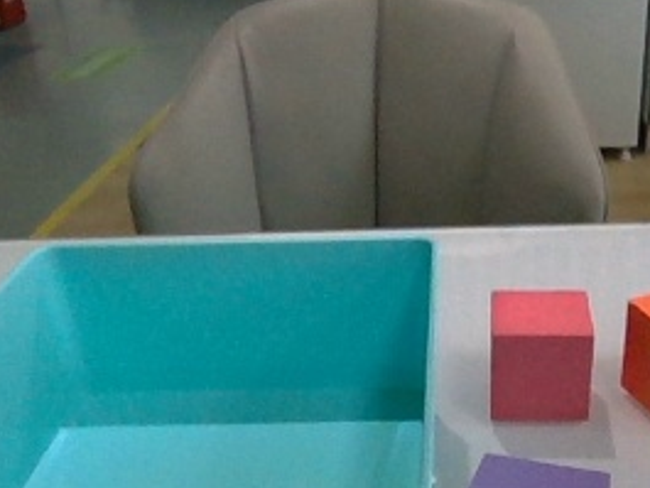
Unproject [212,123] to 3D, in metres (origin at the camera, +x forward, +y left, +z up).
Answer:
(1.052, 0.113, 0.120)

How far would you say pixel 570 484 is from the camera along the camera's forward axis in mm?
403

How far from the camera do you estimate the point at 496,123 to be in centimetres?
101.1

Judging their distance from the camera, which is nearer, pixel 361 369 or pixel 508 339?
pixel 508 339

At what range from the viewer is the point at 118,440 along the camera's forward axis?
58.2 cm

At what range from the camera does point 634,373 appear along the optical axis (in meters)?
0.570

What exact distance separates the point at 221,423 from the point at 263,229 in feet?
1.705

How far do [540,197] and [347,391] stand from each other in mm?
439

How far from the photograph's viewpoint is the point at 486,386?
0.607 meters

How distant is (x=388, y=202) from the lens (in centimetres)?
108.7

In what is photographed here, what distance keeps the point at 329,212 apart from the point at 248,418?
52.1 centimetres

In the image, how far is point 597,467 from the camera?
1.704 feet

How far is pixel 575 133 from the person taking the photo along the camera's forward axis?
96.4cm

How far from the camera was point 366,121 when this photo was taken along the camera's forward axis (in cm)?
108.1

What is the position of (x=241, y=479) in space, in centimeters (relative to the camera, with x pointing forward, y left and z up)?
(53.4, 4.6, -12.9)

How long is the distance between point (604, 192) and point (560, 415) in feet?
1.424

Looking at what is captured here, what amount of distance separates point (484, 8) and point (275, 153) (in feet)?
0.876

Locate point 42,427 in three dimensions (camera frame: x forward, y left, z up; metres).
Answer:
(0.572, 0.160, -0.106)

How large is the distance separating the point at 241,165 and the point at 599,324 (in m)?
0.505
